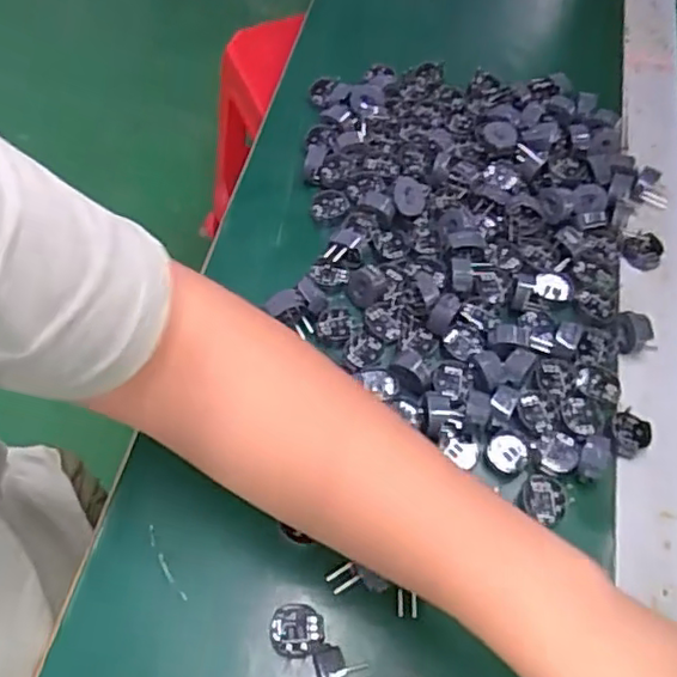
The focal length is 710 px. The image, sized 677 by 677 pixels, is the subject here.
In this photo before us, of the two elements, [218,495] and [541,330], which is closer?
[218,495]

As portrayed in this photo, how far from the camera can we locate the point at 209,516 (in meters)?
0.422

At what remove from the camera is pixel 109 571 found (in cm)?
41.4

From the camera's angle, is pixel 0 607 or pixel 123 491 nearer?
pixel 0 607

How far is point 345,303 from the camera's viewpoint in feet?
1.624

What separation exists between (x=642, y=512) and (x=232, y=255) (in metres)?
0.314

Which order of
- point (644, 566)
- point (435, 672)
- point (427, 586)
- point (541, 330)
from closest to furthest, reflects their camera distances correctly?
point (427, 586) → point (435, 672) → point (644, 566) → point (541, 330)

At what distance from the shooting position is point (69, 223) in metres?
0.300

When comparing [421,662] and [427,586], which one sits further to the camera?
[421,662]

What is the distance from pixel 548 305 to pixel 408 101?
21.5 centimetres

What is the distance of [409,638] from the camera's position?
0.401 m

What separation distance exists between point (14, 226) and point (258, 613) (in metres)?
0.255

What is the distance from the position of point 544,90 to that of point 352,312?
0.268 metres

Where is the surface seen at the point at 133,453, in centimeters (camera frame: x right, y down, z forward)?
(-12.1, 6.7, 41.9)

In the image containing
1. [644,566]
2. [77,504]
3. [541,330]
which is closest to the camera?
[644,566]

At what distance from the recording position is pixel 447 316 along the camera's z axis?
487 millimetres

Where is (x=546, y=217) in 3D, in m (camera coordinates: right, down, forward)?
(0.151, -0.089, 0.525)

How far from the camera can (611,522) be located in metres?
0.447

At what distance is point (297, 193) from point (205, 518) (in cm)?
26.1

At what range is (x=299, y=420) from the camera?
326 mm

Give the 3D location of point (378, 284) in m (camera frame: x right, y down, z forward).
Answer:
(0.027, -0.038, 0.493)

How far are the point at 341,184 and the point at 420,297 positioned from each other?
12.3 centimetres

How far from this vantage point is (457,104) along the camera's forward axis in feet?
1.957
